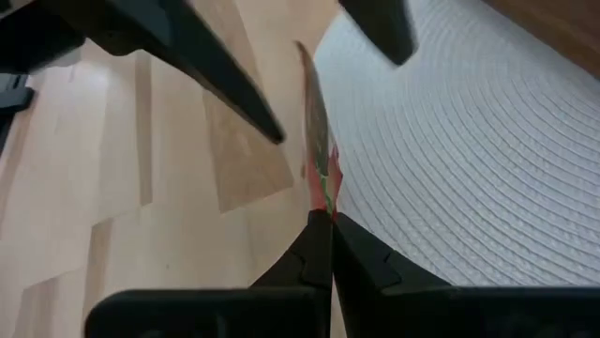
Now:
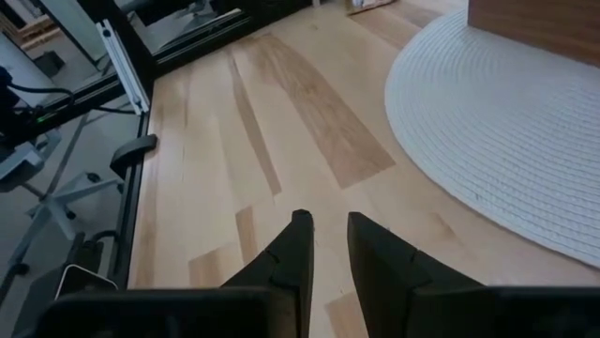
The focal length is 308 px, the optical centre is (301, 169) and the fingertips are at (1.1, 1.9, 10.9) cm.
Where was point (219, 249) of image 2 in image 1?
[62, 276]
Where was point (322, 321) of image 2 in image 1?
out of view
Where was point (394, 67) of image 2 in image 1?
[329, 32]
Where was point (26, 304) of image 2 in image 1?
out of view
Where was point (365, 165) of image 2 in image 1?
[257, 181]
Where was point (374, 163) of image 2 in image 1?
[270, 181]
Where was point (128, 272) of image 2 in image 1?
out of view
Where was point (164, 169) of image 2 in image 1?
[31, 139]
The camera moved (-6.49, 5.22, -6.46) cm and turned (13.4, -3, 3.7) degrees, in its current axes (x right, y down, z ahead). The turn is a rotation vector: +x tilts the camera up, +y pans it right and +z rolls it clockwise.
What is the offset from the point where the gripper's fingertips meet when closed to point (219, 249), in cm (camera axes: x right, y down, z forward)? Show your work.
Match in image 1: (62, 276)
Lens distortion: small
Without the rotation = (62, 276) rotated by (-13.4, 3, -3.7) degrees = (70, 376)
Shift in x = 70 - 219 = -149 px
Pixels from centre = 70 - 301 = -231 px
Depth = (focal length * move right - pixels from centre * move ahead) / shift = (308 * (-6.49) - (-231) * (-6.46)) / (-149) = (-1998.92 - 1492.26) / (-149) = -3491.18 / (-149) = 23.4 cm
Right of the camera = (x - centre x) * depth / focal length = (219 - 301) * 23.4 / 308 = -6.2 cm
Down from the camera = (y - centre y) * depth / focal length = (249 - 169) * 23.4 / 308 = 6.1 cm
From the fingertips = (right, down, depth) - fingertips = (-6.2, 6.1, 23.4) - (1.1, 1.9, 10.9) = (-7.3, 4.2, 12.5) cm
Between the fingers? no
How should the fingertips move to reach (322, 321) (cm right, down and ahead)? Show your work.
Match in image 1: out of view, so can't triangulate
Estimated depth ~ 17.0 cm
Right of the camera = (x - centre x) * depth / focal length = (322 - 301) * 17.0 / 308 = 1.2 cm
Down from the camera = (y - centre y) * depth / focal length = (321 - 169) * 17.0 / 308 = 8.4 cm
From the fingertips = (right, down, depth) - fingertips = (1.2, 8.4, 17.0) - (1.1, 1.9, 10.9) = (0.1, 6.5, 6.1) cm
Between the fingers? no
